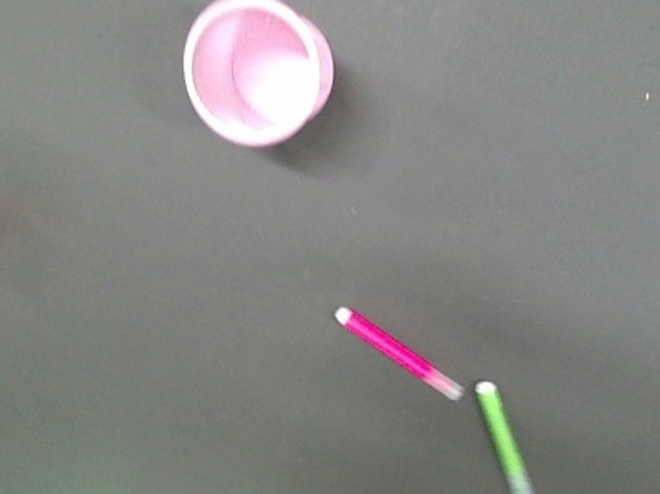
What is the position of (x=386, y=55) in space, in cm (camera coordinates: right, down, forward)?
(4.4, -14.8, 51.3)

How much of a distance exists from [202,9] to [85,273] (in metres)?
0.255

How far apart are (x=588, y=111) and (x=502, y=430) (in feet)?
0.939

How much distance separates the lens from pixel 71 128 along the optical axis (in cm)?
56.3

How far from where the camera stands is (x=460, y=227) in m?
0.539

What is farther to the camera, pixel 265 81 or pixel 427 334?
pixel 427 334

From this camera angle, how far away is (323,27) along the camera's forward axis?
0.514 metres

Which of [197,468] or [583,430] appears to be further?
[197,468]

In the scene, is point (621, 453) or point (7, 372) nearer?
point (621, 453)

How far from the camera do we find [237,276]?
0.578 m

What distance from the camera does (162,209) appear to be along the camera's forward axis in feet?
1.872

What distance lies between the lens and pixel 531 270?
539mm

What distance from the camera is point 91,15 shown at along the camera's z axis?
536 millimetres

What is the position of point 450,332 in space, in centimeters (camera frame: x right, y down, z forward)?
(10.8, 7.7, 56.4)

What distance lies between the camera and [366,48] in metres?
0.514

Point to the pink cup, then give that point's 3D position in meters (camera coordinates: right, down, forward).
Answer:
(255, 68), at (-0.058, -0.140, 0.525)

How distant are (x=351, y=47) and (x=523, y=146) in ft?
0.513

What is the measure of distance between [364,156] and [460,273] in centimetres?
12.9
